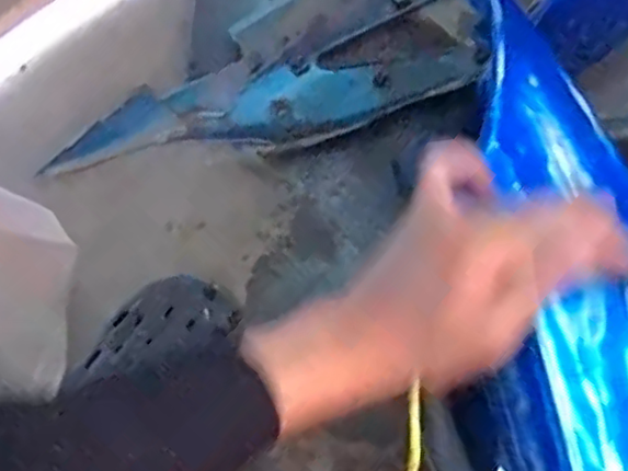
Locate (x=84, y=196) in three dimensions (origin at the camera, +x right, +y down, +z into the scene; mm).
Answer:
(-230, -39, 716)

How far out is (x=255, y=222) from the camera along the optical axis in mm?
734

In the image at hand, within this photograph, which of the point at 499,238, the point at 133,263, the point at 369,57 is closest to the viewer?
the point at 499,238

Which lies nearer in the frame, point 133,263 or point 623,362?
point 623,362

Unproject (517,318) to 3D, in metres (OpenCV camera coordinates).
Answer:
(0.101, 0.041, 0.352)

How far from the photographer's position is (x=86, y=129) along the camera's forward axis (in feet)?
2.428

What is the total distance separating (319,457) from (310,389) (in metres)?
0.314

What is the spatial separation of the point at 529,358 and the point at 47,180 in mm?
523

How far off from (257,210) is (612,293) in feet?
1.408

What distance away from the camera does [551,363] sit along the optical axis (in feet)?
1.208

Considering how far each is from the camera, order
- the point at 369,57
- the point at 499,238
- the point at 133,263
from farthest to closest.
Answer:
the point at 369,57
the point at 133,263
the point at 499,238

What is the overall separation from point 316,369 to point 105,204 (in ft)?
1.389

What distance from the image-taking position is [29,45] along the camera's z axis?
0.785 meters

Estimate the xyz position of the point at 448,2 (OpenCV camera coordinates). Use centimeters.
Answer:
(14.3, -24.7, 75.3)

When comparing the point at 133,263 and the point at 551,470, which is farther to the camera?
the point at 133,263

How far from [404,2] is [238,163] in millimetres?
249

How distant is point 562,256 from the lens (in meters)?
0.349

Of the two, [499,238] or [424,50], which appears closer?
[499,238]

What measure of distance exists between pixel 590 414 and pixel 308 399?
0.142m

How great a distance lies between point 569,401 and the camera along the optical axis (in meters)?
0.361

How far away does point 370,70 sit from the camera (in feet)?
2.519

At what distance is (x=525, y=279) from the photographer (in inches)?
13.67

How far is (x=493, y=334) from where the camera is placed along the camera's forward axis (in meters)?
0.352
